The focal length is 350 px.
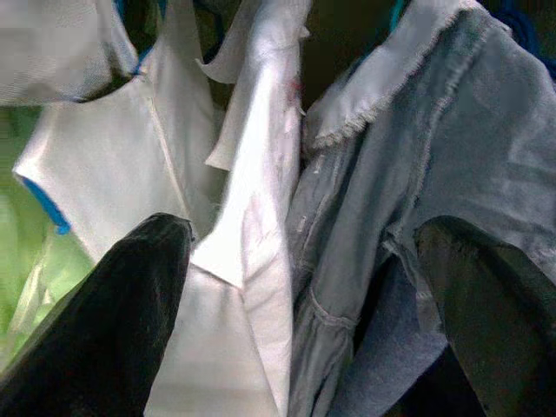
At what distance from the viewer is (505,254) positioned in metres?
0.072

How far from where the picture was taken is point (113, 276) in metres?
0.065

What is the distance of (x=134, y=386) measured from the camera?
69 mm

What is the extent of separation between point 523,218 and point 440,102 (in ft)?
0.231

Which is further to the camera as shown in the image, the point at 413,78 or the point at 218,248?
the point at 413,78

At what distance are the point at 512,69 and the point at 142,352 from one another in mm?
174

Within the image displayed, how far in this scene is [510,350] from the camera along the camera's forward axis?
0.065 metres

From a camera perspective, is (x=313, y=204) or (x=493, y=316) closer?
(x=493, y=316)

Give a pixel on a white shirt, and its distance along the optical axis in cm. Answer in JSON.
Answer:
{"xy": [243, 227], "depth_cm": 13.9}

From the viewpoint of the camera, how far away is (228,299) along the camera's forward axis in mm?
124

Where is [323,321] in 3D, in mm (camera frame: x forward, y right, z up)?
(289, 37, -96)

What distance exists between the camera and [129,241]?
7.6 cm

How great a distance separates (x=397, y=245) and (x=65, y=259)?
221 millimetres

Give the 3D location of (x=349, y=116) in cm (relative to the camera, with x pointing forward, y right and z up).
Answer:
(22.9, 4.6, 5.7)

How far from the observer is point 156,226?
0.285 ft

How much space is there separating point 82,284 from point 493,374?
0.267ft

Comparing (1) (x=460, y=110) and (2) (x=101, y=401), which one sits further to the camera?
(1) (x=460, y=110)

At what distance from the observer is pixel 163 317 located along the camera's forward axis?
83 mm
